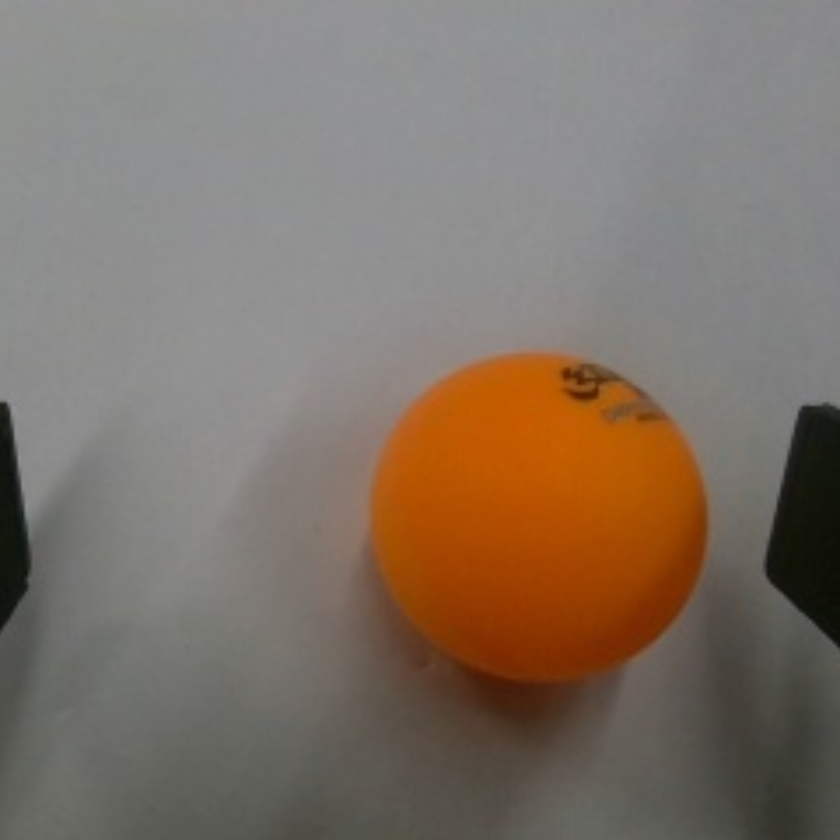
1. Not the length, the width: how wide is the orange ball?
1.5 inches.
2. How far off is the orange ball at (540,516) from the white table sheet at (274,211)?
3.1 inches.
